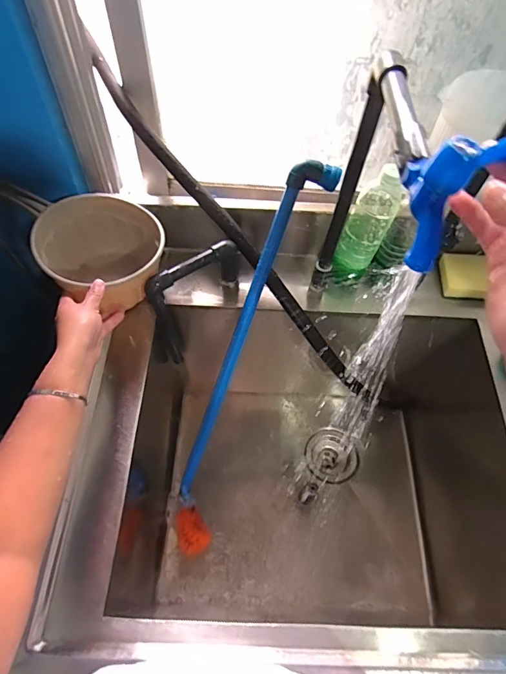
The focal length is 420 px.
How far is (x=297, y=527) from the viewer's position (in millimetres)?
854

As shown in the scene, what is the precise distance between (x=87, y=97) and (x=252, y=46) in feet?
0.883

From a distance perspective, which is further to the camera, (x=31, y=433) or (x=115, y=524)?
(x=115, y=524)

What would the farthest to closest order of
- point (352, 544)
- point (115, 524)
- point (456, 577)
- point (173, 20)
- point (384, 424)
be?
point (384, 424) > point (352, 544) > point (456, 577) > point (173, 20) > point (115, 524)

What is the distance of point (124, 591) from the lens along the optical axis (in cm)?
76.6

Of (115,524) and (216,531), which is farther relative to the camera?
(216,531)

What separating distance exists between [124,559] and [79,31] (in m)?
0.878

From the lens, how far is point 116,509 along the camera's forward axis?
1.723 ft

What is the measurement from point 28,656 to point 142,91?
75.4 centimetres

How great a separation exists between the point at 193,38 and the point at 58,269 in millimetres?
410

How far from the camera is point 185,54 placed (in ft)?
2.077

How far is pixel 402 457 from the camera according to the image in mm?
920

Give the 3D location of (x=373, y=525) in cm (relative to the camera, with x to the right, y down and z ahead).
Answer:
(24.6, 38.6, 85.7)

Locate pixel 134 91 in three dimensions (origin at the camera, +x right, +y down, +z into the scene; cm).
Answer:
(-18.4, -38.3, 65.2)

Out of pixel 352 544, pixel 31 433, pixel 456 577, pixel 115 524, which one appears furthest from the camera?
pixel 352 544

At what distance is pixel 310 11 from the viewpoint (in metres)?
0.638

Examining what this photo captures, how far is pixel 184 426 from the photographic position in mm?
937

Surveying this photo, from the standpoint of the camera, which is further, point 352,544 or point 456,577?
point 352,544

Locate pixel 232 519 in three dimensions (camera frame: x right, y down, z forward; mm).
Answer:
(-42, 374, 857)

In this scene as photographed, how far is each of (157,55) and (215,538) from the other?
84.1 cm

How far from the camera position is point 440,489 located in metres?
0.849

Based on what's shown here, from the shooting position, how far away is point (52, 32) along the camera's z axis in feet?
1.700

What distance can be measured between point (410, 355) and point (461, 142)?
731 mm
